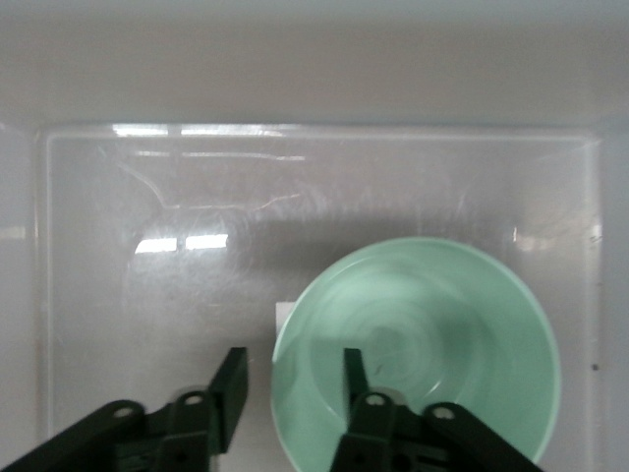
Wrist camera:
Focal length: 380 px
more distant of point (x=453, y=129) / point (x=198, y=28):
point (x=453, y=129)
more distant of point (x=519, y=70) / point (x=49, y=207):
point (x=49, y=207)
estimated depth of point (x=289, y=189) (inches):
8.1
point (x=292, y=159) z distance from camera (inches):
8.1
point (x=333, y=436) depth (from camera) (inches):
7.6
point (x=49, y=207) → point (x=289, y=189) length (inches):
5.0
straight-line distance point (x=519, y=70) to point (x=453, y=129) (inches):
2.3
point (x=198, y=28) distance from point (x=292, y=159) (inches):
3.6
